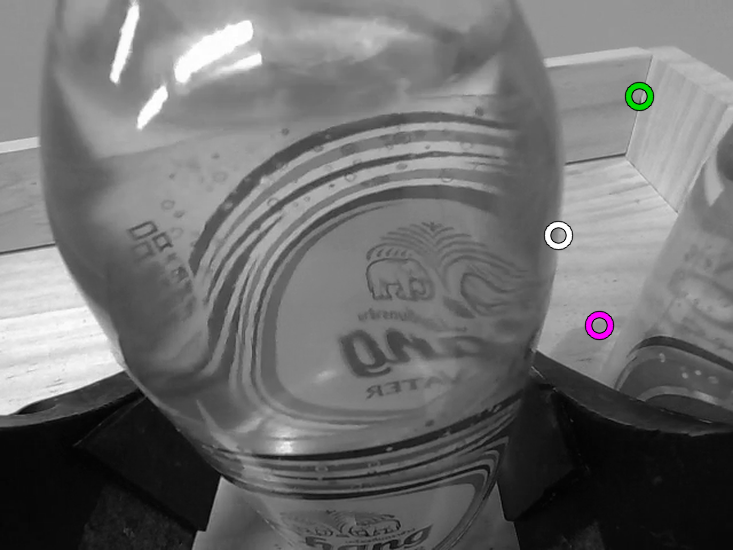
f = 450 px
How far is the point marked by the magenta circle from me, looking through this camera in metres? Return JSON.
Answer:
{"estimate_m": 0.168}
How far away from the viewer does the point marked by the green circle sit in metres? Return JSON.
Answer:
{"estimate_m": 0.218}
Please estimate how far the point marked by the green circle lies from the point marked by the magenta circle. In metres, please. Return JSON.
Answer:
{"estimate_m": 0.126}
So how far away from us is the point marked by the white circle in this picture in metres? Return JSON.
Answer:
{"estimate_m": 0.203}
